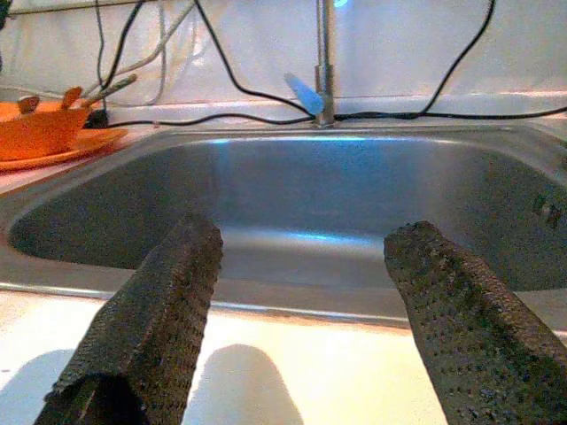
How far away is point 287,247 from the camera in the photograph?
1.796ft

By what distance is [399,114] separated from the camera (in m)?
0.535

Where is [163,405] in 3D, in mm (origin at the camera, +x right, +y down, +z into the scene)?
(-21, 35, 63)

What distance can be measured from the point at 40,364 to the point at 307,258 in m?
0.415

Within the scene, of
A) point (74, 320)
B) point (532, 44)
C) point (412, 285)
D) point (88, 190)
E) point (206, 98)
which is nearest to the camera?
point (412, 285)

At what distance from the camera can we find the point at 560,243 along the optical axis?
0.936 feet

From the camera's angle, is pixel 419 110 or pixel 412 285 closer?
pixel 412 285

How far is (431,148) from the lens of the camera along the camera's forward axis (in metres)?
0.455

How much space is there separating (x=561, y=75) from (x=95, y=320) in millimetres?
625

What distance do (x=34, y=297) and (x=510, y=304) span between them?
0.194 metres

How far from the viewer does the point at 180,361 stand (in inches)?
2.69

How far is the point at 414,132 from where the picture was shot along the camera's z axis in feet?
1.551

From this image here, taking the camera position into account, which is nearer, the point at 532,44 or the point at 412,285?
the point at 412,285

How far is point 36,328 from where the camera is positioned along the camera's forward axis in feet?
0.494

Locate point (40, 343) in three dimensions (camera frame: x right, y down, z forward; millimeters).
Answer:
(-97, 55, 142)

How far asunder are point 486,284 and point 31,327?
17.2 centimetres

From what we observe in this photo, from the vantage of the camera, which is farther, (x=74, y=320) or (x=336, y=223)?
(x=336, y=223)

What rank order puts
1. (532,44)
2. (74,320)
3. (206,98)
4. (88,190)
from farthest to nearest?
(206,98), (532,44), (88,190), (74,320)

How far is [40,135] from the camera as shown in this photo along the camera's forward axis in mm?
434

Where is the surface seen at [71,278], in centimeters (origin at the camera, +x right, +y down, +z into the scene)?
(-10.7, 3.7, 18.1)

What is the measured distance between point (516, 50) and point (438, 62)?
0.320ft

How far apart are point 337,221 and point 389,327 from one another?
0.397 metres

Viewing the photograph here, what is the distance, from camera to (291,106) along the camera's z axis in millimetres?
566
